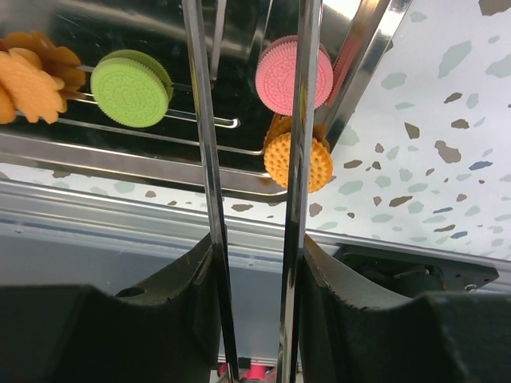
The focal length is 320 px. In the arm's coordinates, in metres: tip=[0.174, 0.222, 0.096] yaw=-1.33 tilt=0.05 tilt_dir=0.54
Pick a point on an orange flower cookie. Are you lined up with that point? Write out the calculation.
Orange flower cookie: pixel (33, 89)
Where the gripper would land: (262, 121)
Gap right in the picture ~ -0.131 m
Gap up in the picture ~ 0.033 m
Picture right, in the arm's axes = (cos(yaw), sin(yaw)) = (cos(-1.33), sin(-1.33)) = (0.238, -0.971)
Picture up, in the arm's axes = (-sin(yaw), cos(yaw)) = (0.971, 0.238)
Move = gap right * picture right + gap up * picture up = -0.131 * (0.238, -0.971) + 0.033 * (0.971, 0.238) = (0.001, 0.135) m
Target = tip + move = (0.174, 0.222) + (0.001, 0.135) = (0.175, 0.357) m
Length of the move = sqrt(0.001**2 + 0.135**2) = 0.135 m
Lined up (within 0.02 m)? 0.135 >= 0.02, so no
